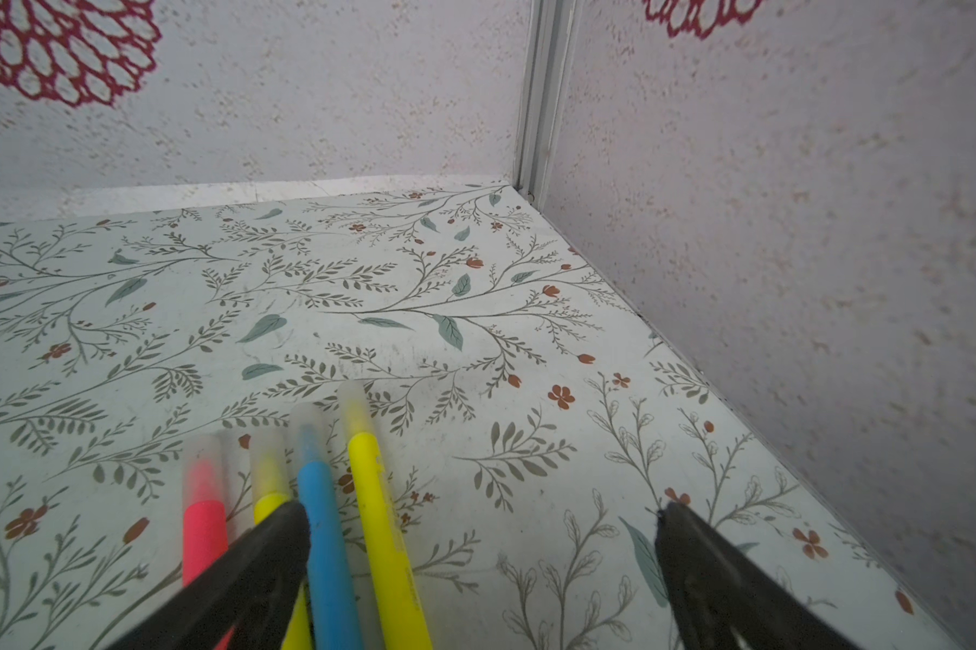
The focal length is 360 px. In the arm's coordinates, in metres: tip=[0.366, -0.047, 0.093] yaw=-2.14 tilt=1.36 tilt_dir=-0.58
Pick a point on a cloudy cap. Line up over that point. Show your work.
Cloudy cap: pixel (308, 428)
Going straight down, the gripper lands at: (472, 620)
Gap right in the image: about -0.088 m
Gap up in the image: about 0.073 m
Image right, in the arm's axes = (cos(yaw), sin(yaw)) = (cos(-2.14), sin(-2.14)) = (-0.539, -0.842)
Image up, in the arm's axes = (-sin(yaw), cos(yaw)) = (0.842, -0.539)
Move = gap right * image right + gap up * image up = -0.088 * (-0.539, -0.842) + 0.073 * (0.842, -0.539) = (0.109, 0.035) m
Target = tip + move = (0.366, -0.047) + (0.109, 0.035) = (0.475, -0.012) m
Length of the move = sqrt(0.109^2 + 0.035^2) = 0.114 m
Lined up before the move (within 0.02 m)? 0.114 >= 0.02, so no
